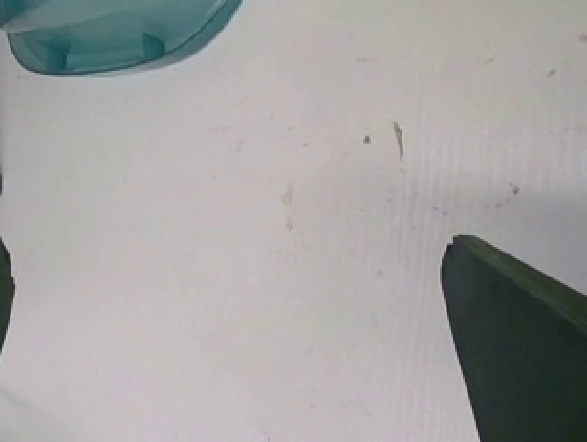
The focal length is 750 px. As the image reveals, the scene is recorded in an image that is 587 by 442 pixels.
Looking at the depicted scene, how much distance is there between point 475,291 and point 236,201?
269mm

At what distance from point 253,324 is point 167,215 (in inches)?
3.40

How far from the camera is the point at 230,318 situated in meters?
0.40

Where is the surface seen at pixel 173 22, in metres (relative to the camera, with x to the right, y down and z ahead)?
(-0.067, -0.110, 0.399)

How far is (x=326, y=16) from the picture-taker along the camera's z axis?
355mm

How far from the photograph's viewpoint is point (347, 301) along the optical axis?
353mm

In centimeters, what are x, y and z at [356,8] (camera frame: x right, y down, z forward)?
(2.9, -9.9, 34.4)

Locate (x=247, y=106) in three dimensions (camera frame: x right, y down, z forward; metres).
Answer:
(-0.025, -0.061, 0.389)

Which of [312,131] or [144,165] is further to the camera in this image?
[144,165]

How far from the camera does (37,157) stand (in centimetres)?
51.1

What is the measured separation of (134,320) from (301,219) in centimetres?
14.0

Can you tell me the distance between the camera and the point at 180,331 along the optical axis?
42.3 centimetres

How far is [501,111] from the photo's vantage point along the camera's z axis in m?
0.30

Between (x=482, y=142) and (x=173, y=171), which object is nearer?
(x=482, y=142)

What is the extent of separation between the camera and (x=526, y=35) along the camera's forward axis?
0.972 feet

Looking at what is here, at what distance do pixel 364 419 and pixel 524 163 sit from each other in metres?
0.14

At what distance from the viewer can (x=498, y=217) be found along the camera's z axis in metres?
0.31

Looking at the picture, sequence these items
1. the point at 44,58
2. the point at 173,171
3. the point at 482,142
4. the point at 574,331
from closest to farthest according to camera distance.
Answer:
the point at 574,331 < the point at 482,142 < the point at 173,171 < the point at 44,58

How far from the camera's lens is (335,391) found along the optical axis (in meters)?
0.36

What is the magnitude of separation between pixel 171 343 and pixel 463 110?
21.5 cm

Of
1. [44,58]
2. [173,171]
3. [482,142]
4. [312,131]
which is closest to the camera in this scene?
[482,142]

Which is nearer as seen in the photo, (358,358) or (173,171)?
(358,358)

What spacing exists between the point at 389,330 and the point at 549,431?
235 millimetres
